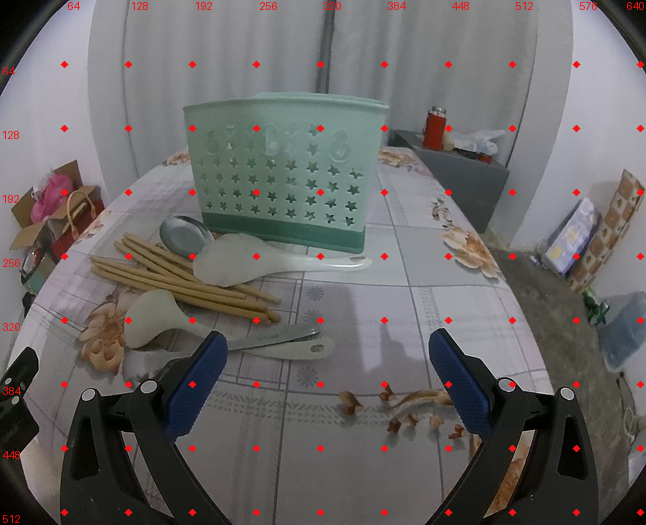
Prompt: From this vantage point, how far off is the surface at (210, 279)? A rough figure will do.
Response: approx. 20 centimeters

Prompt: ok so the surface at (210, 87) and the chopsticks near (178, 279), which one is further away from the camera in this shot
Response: the surface at (210, 87)

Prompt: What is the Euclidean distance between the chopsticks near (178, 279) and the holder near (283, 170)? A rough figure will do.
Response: approx. 13 centimeters

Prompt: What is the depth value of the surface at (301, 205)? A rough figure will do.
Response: approx. 21 centimeters

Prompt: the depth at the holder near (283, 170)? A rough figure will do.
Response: approx. 19 centimeters

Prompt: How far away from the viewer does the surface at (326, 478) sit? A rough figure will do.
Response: approx. 10 centimeters

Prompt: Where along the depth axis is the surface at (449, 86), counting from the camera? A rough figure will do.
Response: approx. 79 centimeters

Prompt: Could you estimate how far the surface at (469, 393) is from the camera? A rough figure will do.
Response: approx. 7 centimeters

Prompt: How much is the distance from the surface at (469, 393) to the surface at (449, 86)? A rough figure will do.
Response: approx. 119 centimeters

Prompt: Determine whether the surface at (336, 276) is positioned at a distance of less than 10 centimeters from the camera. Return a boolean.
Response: false

